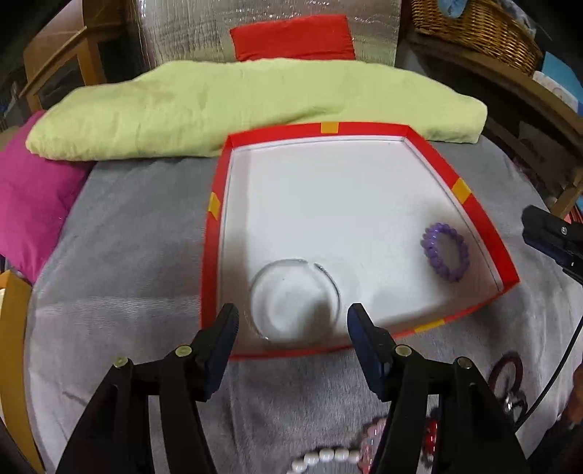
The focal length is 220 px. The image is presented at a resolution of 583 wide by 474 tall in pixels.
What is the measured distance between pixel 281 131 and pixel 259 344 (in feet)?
0.83

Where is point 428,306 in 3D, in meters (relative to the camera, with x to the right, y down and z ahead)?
(0.108, 0.044, 0.148)

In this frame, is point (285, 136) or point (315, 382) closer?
point (315, 382)

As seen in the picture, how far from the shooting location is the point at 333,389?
0.12 meters

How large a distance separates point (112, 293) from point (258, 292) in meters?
0.15

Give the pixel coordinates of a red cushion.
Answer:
[291, 37]

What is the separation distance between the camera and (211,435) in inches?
4.19

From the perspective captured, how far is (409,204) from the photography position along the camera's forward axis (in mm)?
207

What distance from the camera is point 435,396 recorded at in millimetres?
110

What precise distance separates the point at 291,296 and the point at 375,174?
172 mm

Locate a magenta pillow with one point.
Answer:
[32,197]

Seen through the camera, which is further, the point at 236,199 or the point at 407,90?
the point at 407,90

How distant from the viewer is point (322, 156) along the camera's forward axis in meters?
0.26

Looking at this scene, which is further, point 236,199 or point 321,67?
point 321,67

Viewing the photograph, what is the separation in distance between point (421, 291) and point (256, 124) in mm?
269

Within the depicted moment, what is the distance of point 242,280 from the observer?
168mm

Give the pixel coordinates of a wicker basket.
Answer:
(473, 26)

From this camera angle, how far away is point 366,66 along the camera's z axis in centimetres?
30.4

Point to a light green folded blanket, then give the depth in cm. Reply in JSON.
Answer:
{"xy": [218, 106], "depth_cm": 24.2}

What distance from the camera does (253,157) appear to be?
265mm

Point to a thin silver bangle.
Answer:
(295,300)

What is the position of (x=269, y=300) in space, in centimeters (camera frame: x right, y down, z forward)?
(-1.6, 3.6, 15.8)

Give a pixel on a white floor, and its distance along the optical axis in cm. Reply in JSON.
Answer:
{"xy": [316, 206], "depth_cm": 20.8}
